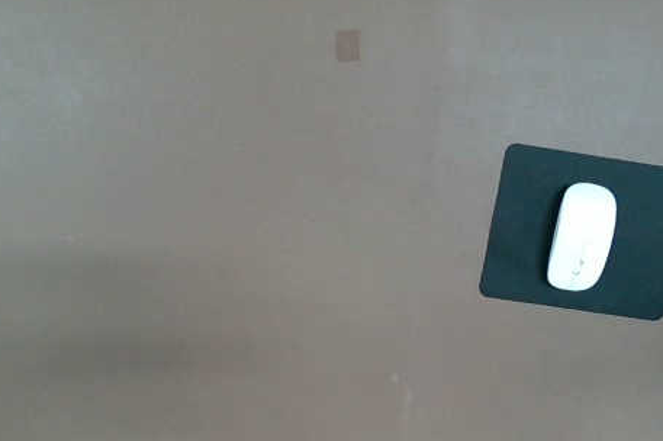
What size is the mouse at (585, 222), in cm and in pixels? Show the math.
True size ≈ 10.9 cm
Edge pixels: (572, 290), (593, 185)
Size in the image = √((593 − 572)² + (290 − 185)²) = 107 px
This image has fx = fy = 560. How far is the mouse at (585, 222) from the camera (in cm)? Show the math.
Depth = focal length × true size / size in the image = 560 × 10.9 / 107 = 57.0 cm
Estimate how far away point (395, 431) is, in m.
0.631
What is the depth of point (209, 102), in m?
0.563
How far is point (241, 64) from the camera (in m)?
0.557
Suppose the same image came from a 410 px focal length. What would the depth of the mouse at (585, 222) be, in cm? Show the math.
Depth = focal length × true size / size in the image = 410 × 10.9 / 107 = 41.8 cm
